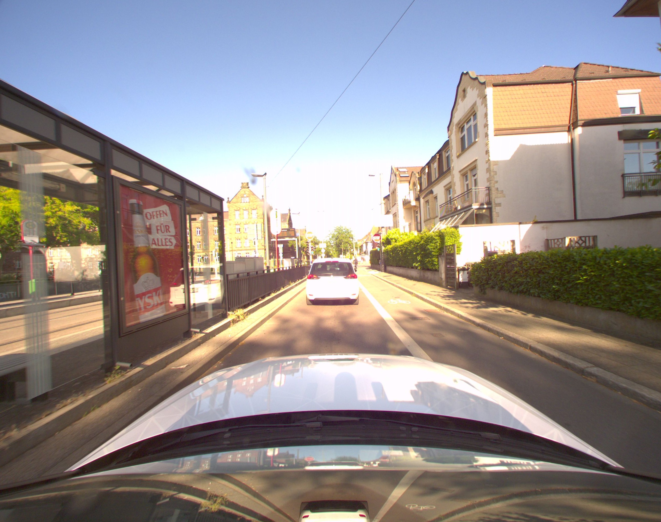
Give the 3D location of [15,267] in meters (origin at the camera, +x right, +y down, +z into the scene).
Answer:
(-90.34, 2.25, 69.96)

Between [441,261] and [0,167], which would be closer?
[0,167]

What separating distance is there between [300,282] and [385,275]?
7955 mm

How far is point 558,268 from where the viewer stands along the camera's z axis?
513cm

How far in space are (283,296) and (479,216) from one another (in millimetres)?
13542

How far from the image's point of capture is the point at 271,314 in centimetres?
687

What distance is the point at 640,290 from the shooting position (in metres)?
3.80

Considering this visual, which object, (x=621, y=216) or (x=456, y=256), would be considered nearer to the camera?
(x=456, y=256)

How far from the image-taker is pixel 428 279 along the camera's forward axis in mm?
13191

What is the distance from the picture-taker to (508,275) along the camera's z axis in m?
6.68

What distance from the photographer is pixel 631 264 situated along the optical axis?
387 cm

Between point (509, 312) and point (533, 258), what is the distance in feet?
4.50

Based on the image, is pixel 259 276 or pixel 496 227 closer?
pixel 259 276

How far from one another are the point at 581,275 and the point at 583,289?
280 millimetres

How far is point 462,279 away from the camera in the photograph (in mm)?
10304

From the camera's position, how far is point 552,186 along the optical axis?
14.6 m

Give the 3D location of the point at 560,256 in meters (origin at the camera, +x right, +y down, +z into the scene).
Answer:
(4.63, -0.07, 5.08)

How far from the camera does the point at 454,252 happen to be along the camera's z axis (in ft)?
33.2

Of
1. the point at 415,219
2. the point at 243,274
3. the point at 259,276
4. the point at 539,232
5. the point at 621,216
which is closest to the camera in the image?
the point at 243,274

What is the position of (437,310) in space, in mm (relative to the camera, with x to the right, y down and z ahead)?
(3063, 1507, 7359)

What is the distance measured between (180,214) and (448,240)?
10418 millimetres

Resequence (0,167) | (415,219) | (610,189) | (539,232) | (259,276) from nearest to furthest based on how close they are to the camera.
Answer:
(0,167) → (259,276) → (539,232) → (610,189) → (415,219)

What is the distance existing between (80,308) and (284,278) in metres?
8.23
